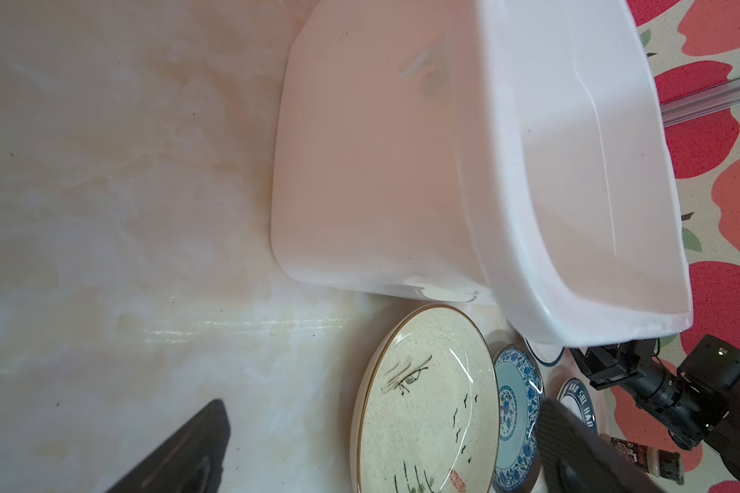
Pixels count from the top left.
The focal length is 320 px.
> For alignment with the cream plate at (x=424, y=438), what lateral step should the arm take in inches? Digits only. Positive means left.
-1.3
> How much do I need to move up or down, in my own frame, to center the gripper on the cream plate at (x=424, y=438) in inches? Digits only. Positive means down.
7.2
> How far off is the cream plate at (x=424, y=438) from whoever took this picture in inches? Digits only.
10.8
